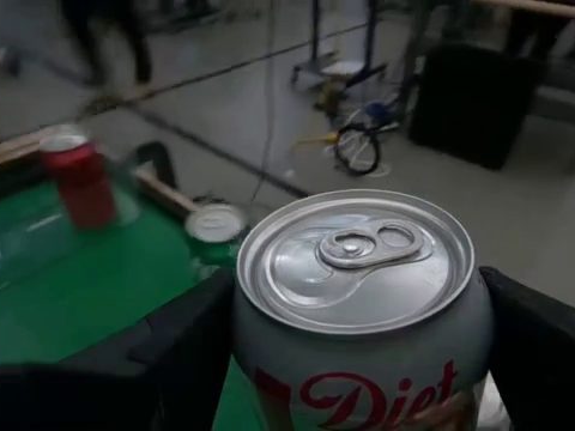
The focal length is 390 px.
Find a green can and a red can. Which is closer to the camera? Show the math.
Green can: at (216, 225), depth ≈ 37.3 cm
Red can: at (74, 163), depth ≈ 47.3 cm
Depths: 37.3 < 47.3
Closer: green can
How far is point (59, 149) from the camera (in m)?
0.470
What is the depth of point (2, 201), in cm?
58.6
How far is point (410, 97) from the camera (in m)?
2.618
